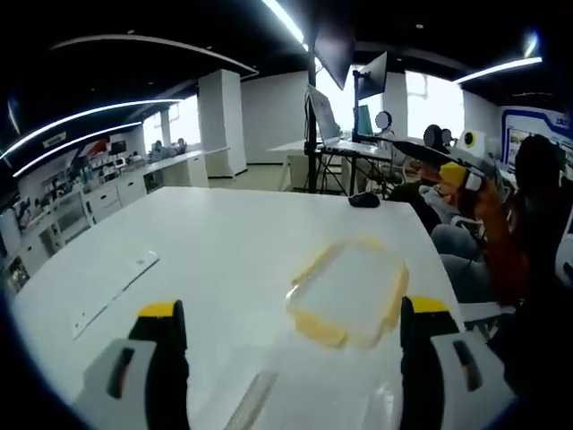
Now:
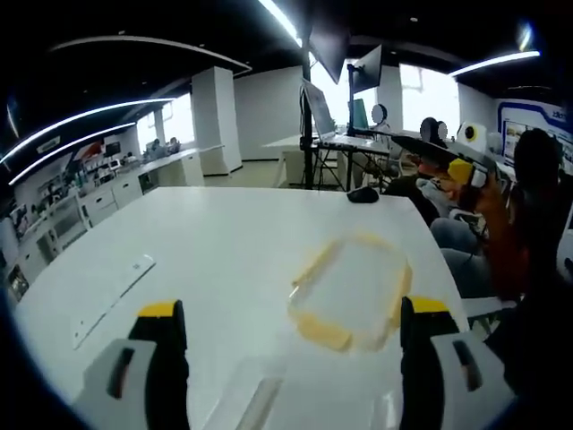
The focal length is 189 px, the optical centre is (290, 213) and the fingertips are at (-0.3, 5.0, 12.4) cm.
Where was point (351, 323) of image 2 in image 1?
[348, 323]
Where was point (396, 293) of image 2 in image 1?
[392, 294]
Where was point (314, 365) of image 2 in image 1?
[310, 361]
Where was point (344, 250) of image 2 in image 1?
[344, 252]
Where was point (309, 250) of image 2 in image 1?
[309, 252]
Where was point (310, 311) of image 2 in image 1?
[309, 309]
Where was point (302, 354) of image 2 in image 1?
[299, 349]
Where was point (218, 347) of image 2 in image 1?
[217, 341]
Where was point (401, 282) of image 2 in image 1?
[398, 285]
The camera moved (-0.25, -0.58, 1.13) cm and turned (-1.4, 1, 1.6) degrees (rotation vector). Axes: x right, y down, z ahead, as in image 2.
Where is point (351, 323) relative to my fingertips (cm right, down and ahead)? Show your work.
In image 1: (348, 323)
Lens distortion: too large to triangulate
Depth ≈ 20.0 cm
Right of the camera ≈ 7.7 cm
Down from the camera ≈ 13.9 cm
Offset = (right, down, depth) - fingertips = (7.7, 13.9, 20.0) - (-0.3, 5.0, 12.4) = (8.0, 8.9, 7.6) cm
Between the fingers? no
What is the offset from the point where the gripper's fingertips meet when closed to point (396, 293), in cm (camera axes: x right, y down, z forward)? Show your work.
In image 1: (392, 294)
Lens distortion: too large to triangulate
Depth ≈ 22.6 cm
Right of the camera ≈ 15.5 cm
Down from the camera ≈ 11.7 cm
Offset = (right, down, depth) - fingertips = (15.5, 11.7, 22.6) - (-0.3, 5.0, 12.4) = (15.8, 6.7, 10.2) cm
Between the fingers? no
